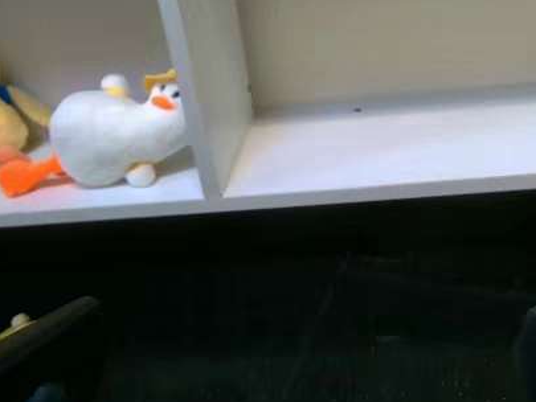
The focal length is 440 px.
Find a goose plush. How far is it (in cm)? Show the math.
Pixel: (117, 134)
Endpoints: (85, 91), (93, 187)
Apparent size = sqrt((93 - 85)**2 + (187 - 91)**2) = 96 px
True size ~ 7.6 cm
Distance from the camera = focal length * true size / apparent size = 440 * 7.6 / 96 = 34.8 cm
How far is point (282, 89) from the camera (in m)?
0.474
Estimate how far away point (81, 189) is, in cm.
35.0
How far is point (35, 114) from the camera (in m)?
0.443
